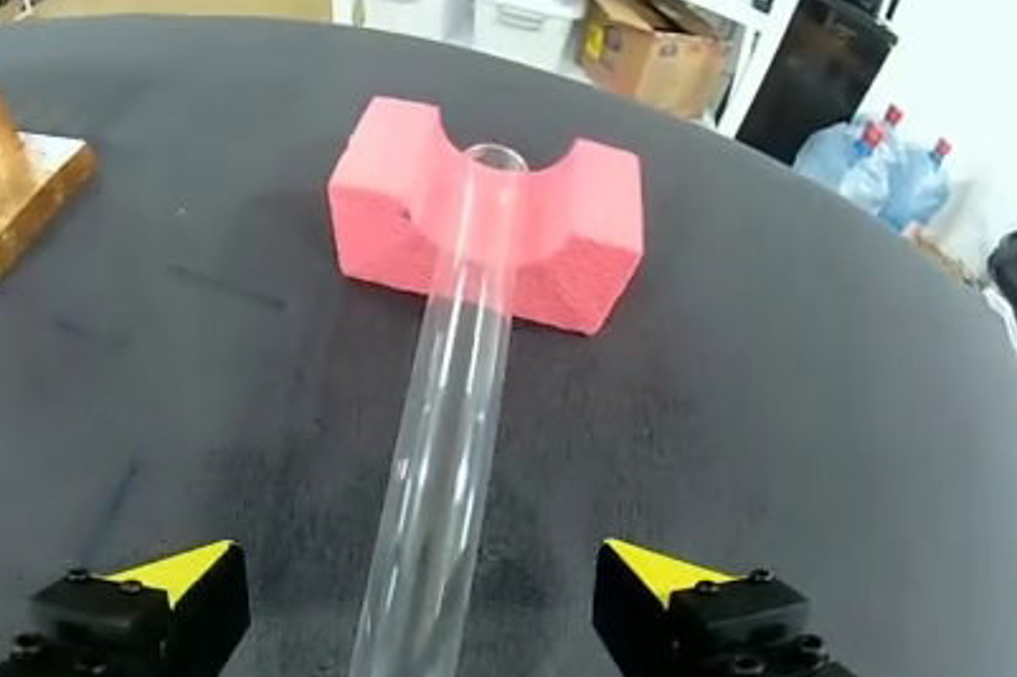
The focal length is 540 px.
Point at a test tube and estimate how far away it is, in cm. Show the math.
Position in the image: (447, 353)
Endpoints: (376, 539), (476, 558)
Span in pixels = √((476 − 376)² + (558 − 539)²) = 102 px
True span ≈ 2.3 cm
Distance = focal length × true span ÷ span in pixels = 540 × 2.3 ÷ 102 = 12.2 cm
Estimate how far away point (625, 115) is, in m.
0.229
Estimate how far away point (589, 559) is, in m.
0.126
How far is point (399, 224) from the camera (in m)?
0.139
